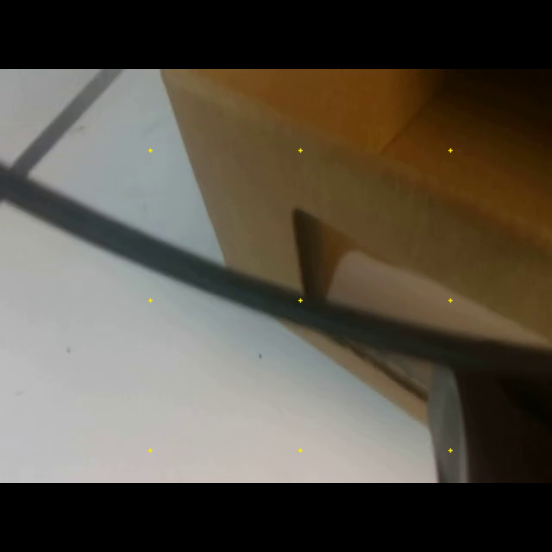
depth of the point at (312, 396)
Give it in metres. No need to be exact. 0.41 meters
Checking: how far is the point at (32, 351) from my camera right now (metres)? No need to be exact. 0.47 meters
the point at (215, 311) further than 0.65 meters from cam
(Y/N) N
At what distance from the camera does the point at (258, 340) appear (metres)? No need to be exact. 0.44 meters
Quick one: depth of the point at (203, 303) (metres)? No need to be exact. 0.47 meters
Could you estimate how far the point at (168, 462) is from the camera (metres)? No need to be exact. 0.40 meters
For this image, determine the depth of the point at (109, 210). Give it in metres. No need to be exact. 0.55 meters
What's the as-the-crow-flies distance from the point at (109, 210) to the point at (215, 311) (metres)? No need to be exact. 0.18 meters
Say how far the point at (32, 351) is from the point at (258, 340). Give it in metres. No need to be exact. 0.20 meters
